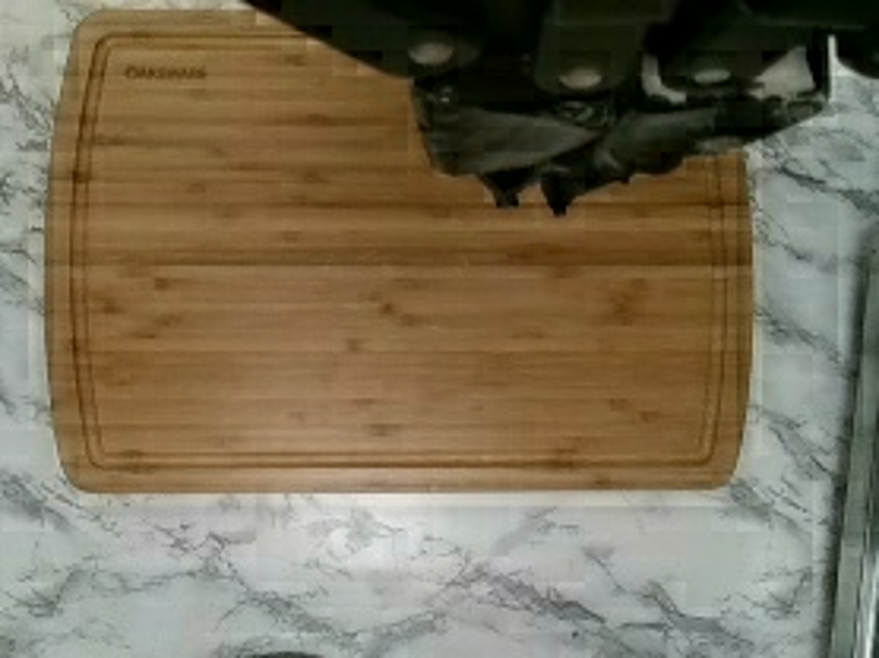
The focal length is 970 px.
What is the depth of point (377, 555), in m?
0.585
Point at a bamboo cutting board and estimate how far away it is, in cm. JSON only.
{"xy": [387, 317], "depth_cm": 57.9}
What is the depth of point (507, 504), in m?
0.589
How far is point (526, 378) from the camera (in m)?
0.577
